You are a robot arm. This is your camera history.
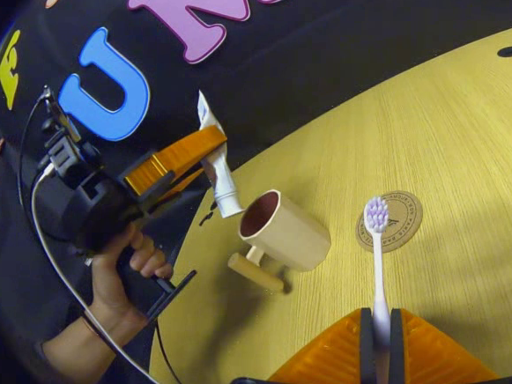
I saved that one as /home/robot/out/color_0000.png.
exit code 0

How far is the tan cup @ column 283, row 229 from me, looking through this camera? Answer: Approx. 308 millimeters
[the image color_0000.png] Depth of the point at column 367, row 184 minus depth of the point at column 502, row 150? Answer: Approx. 148 millimeters
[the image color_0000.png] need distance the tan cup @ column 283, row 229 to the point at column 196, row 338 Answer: Approx. 345 millimeters
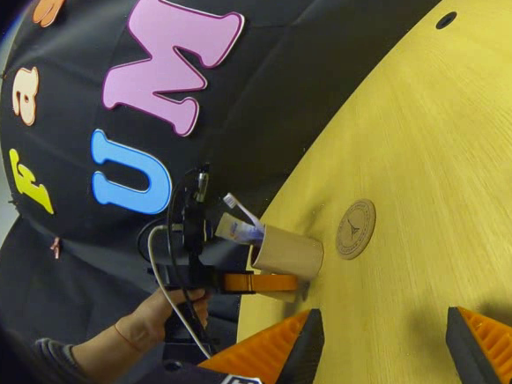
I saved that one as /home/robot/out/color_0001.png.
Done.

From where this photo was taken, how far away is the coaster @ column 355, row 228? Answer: Approx. 338 millimeters
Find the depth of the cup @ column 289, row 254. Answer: Approx. 388 millimeters
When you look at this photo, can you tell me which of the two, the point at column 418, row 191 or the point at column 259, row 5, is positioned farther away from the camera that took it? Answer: The point at column 259, row 5
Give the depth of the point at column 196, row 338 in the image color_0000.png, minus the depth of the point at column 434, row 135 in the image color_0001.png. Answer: 214 millimeters
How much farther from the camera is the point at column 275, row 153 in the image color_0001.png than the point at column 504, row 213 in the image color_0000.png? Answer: 608 millimeters
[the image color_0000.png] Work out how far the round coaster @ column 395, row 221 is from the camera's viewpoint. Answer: Approx. 275 millimeters
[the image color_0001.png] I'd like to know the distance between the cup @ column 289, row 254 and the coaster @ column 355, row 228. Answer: Approx. 105 millimeters
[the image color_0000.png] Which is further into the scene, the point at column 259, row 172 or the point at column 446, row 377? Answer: The point at column 259, row 172
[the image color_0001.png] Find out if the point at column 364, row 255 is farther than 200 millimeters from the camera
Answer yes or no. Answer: Yes
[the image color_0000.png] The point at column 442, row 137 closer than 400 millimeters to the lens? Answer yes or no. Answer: Yes
